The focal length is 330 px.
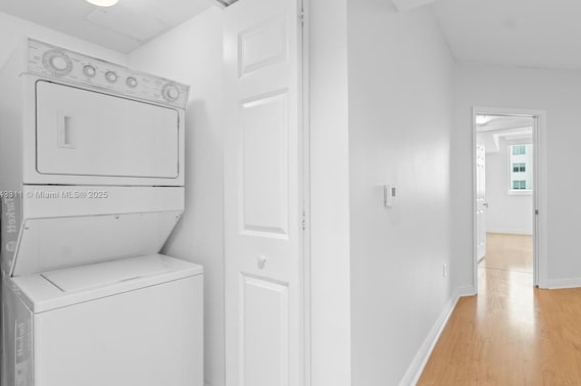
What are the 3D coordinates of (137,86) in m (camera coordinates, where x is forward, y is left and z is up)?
(1.67, 0.75, 0.52)

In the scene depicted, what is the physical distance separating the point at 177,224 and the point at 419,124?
5.58 feet

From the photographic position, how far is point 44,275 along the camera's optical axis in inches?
61.3

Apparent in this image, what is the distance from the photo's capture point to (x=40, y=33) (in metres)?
2.01

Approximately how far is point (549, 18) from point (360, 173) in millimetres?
2655

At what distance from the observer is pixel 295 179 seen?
1.34m

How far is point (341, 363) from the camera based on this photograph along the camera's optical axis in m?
1.31

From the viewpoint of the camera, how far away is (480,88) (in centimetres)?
372

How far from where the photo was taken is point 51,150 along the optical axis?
1384 mm

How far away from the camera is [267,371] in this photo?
4.84 feet

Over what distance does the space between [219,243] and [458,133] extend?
3054mm

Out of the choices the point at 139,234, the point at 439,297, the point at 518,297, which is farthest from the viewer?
the point at 518,297

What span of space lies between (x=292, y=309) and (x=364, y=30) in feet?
3.98

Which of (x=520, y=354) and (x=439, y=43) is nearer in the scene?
(x=520, y=354)

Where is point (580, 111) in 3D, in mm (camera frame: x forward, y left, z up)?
(3865, -3470, 972)

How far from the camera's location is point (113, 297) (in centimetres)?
144

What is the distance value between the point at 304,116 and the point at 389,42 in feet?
2.45

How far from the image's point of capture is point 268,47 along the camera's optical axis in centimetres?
144

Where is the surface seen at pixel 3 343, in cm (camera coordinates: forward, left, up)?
(157, 130, -69)

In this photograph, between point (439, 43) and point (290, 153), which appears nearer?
point (290, 153)

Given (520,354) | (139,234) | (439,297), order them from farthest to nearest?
(439,297), (520,354), (139,234)

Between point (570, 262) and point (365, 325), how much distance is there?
387 centimetres

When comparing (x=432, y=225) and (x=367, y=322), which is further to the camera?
(x=432, y=225)
